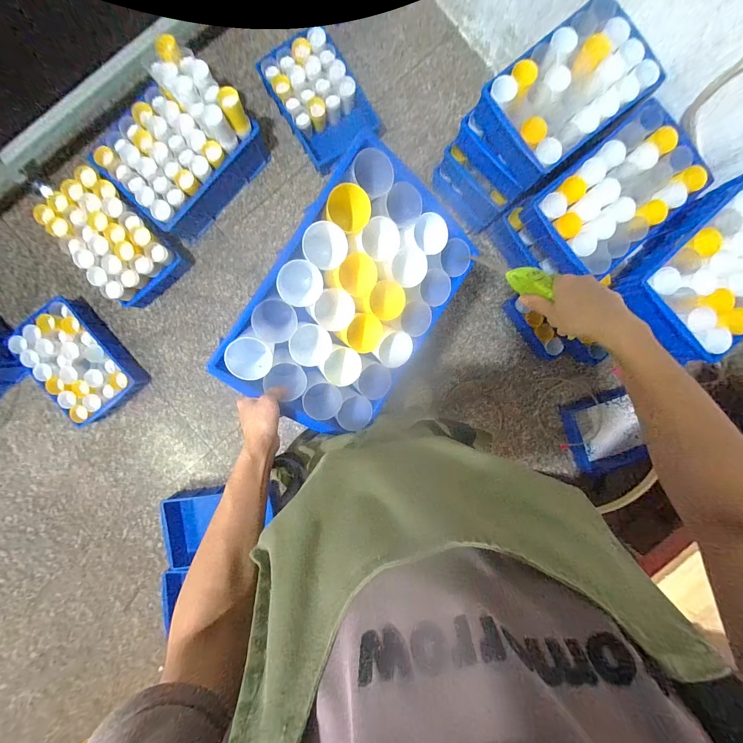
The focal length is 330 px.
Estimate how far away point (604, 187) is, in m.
0.81
